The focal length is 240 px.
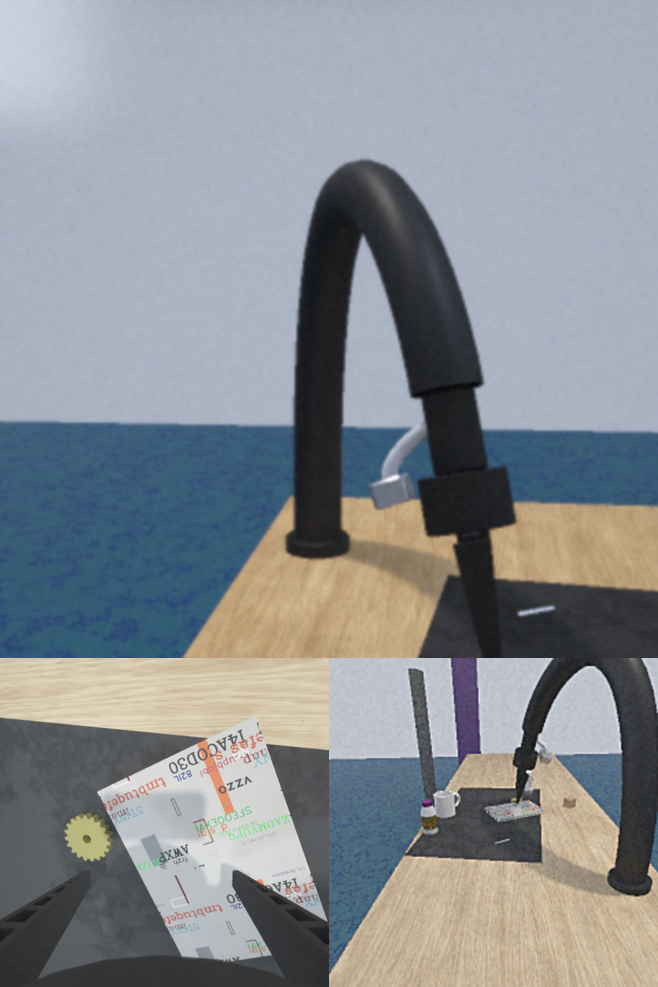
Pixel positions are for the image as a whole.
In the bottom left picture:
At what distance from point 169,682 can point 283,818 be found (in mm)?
124

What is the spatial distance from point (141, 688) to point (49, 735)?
0.286 feet

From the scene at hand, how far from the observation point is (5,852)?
0.25 m

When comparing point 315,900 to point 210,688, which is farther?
point 315,900

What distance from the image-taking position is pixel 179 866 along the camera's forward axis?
202 mm

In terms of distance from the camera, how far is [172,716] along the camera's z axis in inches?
6.94

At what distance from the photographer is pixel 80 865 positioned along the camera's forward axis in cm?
23.7

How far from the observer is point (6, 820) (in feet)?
0.79

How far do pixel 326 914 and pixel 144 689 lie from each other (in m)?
0.23

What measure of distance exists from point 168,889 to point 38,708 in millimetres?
184

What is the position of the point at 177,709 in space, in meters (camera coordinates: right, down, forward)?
(0.009, -0.081, 0.174)

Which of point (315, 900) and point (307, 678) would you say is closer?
point (307, 678)

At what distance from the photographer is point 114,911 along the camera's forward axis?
0.25 metres

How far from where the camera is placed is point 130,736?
7.37 inches

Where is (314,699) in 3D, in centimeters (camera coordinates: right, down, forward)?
(9.5, -7.8, 15.5)

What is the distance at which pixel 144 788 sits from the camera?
187mm
